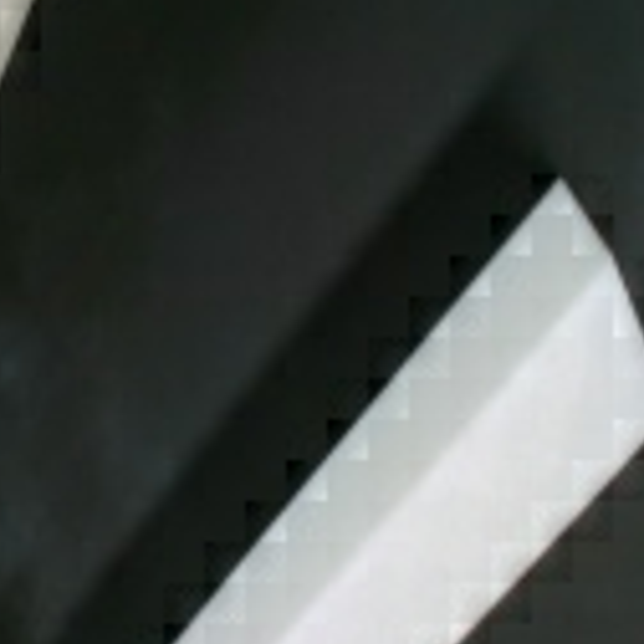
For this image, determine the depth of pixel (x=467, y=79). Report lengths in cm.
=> Around 16.6 centimetres.
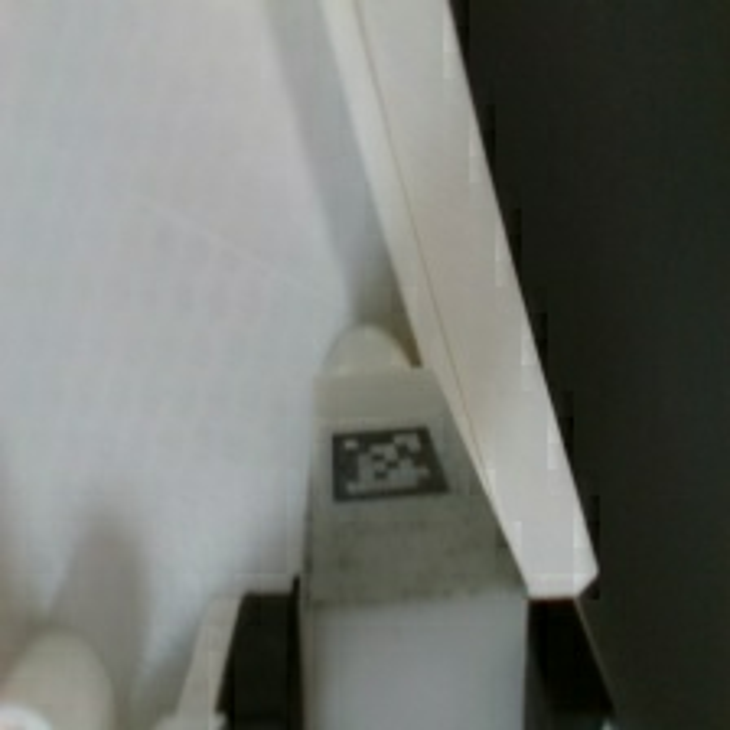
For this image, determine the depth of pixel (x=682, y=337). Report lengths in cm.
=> Around 16.3 centimetres.
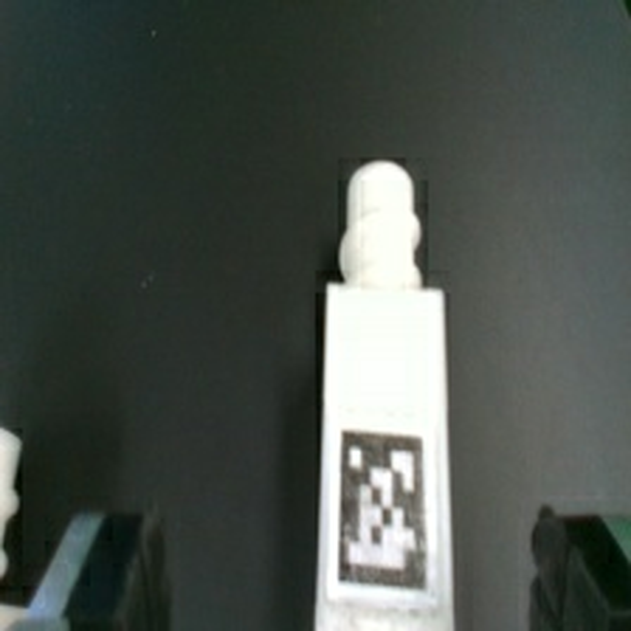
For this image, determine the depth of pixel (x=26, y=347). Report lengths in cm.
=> Around 14.8 centimetres.
